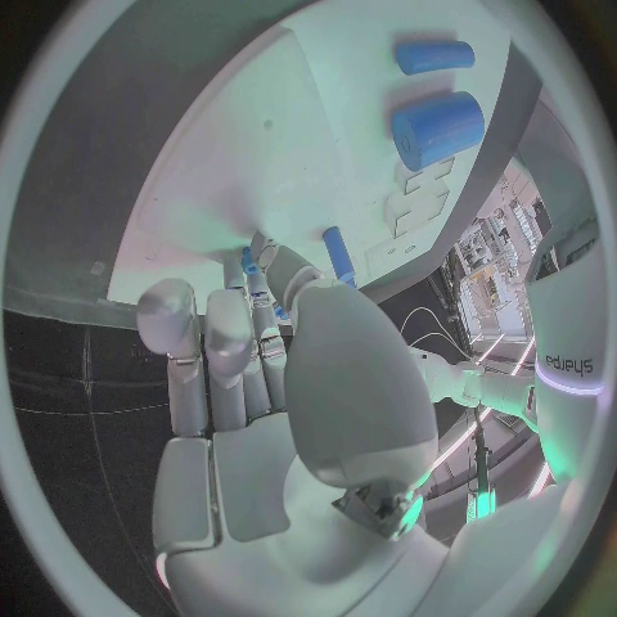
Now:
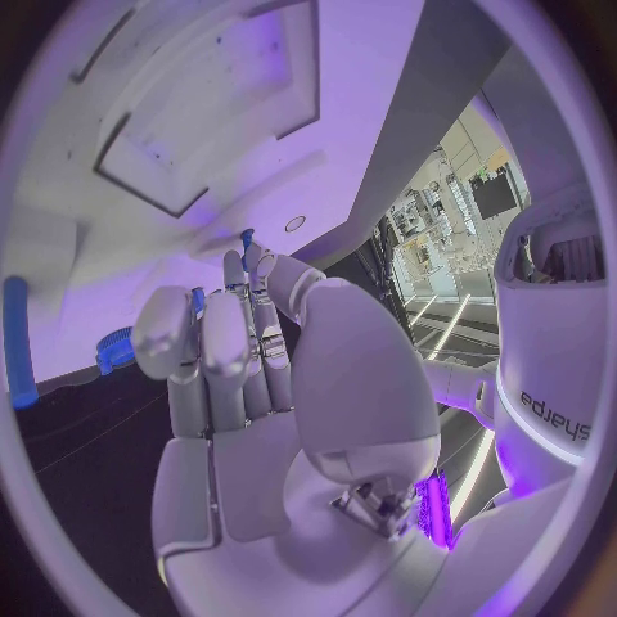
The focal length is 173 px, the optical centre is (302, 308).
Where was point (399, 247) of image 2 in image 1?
[465, 279]
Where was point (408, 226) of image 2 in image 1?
[474, 257]
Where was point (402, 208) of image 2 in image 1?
[469, 238]
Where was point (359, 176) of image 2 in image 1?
[441, 225]
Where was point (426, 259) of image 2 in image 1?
[493, 292]
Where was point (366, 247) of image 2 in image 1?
[437, 275]
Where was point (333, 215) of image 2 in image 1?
[424, 247]
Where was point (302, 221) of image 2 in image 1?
[410, 249]
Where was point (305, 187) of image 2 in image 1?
[418, 232]
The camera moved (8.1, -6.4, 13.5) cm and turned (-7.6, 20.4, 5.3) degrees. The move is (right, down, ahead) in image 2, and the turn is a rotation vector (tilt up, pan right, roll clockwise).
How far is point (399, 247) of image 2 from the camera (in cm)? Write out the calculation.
Same point in image 1: (465, 279)
Lens distortion: too large to triangulate
Estimated depth: about 284.0 cm
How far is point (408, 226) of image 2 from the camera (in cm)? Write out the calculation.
Same point in image 1: (474, 257)
Lens distortion: too large to triangulate
Estimated depth: about 303.2 cm
